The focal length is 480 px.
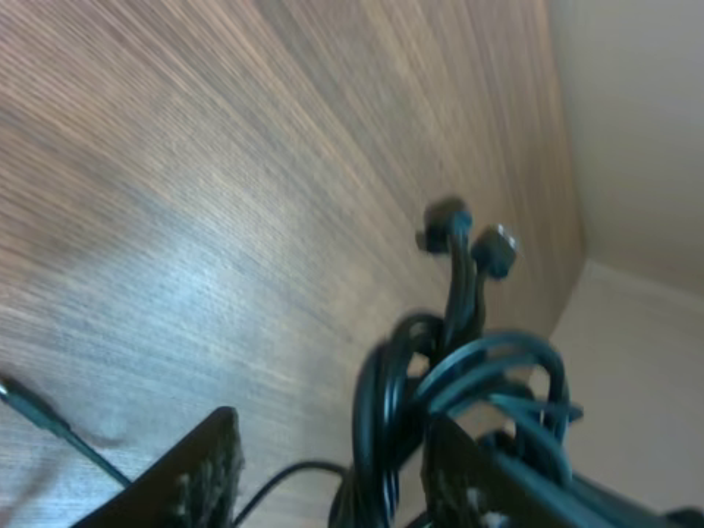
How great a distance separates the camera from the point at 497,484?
2.54 inches

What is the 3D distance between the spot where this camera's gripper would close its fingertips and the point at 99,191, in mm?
143

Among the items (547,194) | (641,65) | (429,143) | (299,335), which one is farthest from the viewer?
(547,194)

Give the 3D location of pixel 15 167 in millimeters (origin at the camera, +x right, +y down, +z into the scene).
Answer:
(-115, -33, 158)

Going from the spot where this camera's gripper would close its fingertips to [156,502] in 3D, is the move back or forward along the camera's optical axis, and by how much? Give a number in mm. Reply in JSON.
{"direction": "back", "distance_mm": 37}

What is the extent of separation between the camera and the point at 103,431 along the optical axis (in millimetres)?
218

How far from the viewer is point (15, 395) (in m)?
0.182

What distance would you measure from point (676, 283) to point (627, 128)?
372 mm

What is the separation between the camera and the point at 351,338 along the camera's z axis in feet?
1.155

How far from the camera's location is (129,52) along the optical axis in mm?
174

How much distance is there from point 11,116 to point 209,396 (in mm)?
168

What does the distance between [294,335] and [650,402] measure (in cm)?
67.2

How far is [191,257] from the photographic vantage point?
0.224 meters

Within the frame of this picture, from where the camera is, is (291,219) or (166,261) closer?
(166,261)

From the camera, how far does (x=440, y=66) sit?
12.74 inches

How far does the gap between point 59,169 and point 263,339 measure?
0.147m

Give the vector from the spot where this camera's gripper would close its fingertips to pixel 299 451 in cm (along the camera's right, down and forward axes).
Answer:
(-3.5, 10.5, 25.6)

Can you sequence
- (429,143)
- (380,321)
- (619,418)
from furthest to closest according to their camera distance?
(619,418) > (380,321) > (429,143)

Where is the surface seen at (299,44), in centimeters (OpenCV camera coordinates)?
(-2.6, -10.7, 23.1)

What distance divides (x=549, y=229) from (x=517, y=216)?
12.2 cm

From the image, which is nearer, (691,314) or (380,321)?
(380,321)

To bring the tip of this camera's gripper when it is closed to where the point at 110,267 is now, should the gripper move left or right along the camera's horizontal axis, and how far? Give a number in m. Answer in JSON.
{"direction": "left", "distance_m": 0.097}

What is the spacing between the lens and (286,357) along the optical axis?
303mm

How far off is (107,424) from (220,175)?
129 millimetres

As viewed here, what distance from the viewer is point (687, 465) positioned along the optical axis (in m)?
0.682

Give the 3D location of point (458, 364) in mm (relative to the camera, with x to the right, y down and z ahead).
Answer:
(28, 27, 127)

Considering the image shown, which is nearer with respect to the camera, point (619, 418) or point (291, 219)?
point (291, 219)
